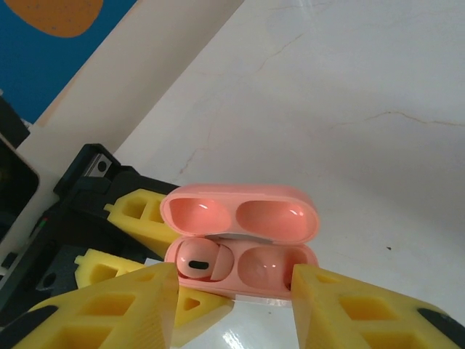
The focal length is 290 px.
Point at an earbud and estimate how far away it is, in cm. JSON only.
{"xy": [202, 258], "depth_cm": 10.7}
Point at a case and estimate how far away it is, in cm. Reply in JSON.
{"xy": [245, 233], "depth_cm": 10.5}
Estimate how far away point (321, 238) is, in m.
0.293
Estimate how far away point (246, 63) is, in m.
0.486
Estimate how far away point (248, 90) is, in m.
0.452
